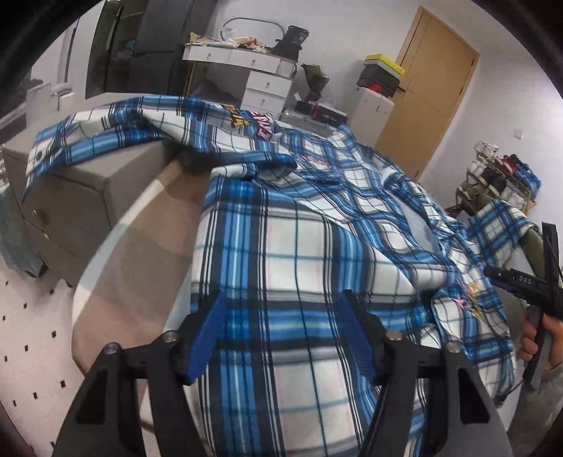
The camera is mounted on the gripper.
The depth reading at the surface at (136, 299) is 4 in.
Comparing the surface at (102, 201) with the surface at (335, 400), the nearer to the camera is the surface at (335, 400).
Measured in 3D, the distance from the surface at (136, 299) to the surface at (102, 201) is 3 in.
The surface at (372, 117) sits 49 in from the camera.
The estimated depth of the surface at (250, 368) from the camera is 4 in.
